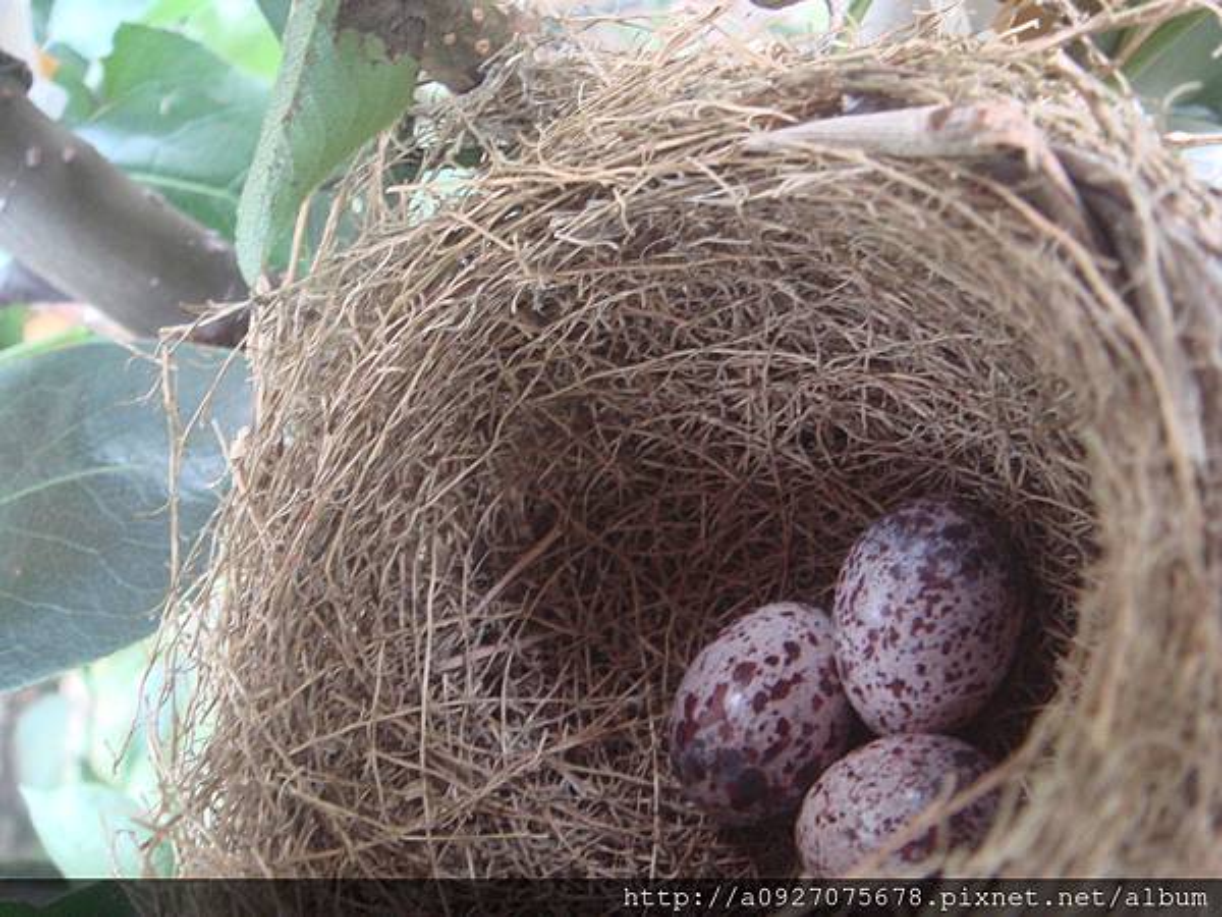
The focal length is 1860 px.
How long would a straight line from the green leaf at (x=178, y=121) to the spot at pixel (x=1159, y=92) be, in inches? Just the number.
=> 4.3
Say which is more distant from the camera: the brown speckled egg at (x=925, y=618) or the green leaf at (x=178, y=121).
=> green leaf
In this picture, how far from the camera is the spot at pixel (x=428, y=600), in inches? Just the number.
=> 7.1
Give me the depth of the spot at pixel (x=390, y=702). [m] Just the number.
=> 0.178
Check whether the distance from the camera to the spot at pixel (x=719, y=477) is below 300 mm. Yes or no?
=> yes
